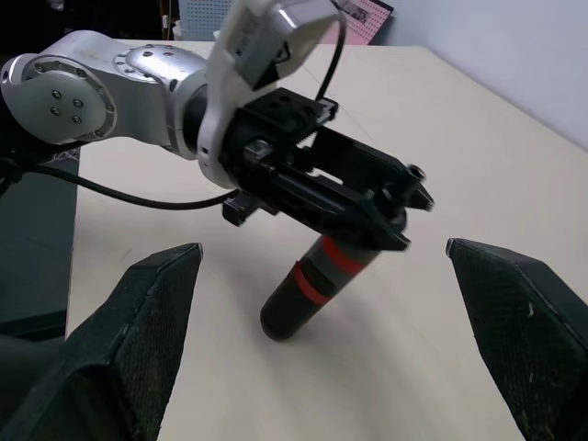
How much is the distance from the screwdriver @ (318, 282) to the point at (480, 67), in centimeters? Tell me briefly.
Just about 73.2 cm.

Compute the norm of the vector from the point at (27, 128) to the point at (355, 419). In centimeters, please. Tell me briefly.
They're about 28.1 cm apart.

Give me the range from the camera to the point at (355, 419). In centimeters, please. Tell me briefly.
Depth: 23.8 cm.

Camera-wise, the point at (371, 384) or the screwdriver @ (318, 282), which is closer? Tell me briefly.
I'd say the screwdriver @ (318, 282).

